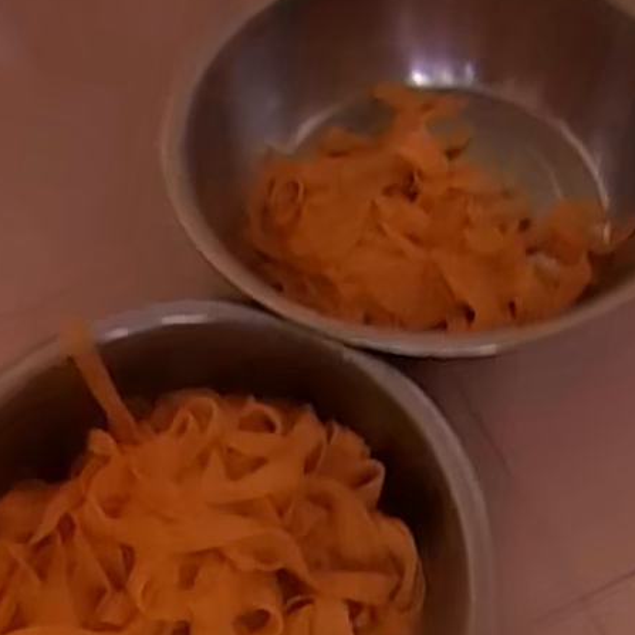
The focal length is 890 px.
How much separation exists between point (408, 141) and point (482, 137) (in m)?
0.099

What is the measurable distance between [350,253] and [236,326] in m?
0.222

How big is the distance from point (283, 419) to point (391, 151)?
41.9 cm

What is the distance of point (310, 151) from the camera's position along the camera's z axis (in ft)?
4.057

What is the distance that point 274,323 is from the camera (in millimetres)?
902

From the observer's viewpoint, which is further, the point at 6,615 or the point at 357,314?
the point at 357,314

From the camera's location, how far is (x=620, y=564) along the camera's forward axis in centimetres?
88.4

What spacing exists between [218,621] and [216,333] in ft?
0.944

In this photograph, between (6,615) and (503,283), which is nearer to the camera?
(6,615)

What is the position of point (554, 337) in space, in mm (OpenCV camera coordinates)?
(230, 19, 856)

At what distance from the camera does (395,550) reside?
2.823ft

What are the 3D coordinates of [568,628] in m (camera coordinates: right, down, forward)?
(0.245, 0.304, 0.859)

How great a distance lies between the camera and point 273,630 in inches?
30.24

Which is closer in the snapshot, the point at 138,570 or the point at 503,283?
the point at 138,570

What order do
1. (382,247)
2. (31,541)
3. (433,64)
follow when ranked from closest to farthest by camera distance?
(31,541) → (382,247) → (433,64)

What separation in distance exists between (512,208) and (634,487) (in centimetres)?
37.9

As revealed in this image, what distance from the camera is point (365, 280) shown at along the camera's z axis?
1041 mm

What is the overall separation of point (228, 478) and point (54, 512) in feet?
0.549

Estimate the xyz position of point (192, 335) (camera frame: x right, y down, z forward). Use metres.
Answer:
(-0.128, 0.019, 0.916)

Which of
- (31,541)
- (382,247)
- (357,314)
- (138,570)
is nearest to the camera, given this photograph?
(138,570)

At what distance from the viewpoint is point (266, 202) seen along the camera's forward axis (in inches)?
44.46

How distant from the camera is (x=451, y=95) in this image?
1.230 meters

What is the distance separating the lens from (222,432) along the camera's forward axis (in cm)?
87.9
